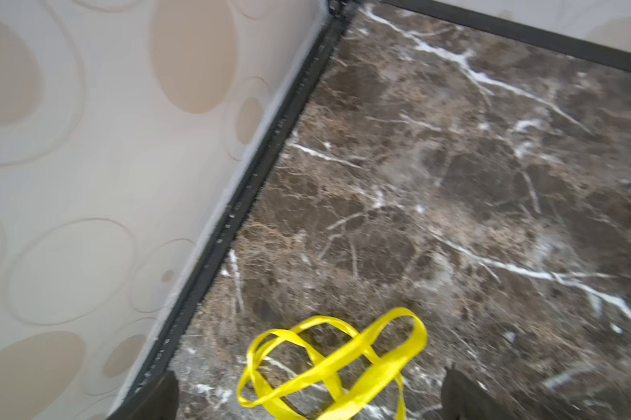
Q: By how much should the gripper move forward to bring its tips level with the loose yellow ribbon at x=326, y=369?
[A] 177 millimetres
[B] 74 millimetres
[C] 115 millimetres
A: C
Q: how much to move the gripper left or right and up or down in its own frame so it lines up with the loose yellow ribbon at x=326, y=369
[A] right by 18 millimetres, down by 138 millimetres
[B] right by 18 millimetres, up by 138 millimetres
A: A
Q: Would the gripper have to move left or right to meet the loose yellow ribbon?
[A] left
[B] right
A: B
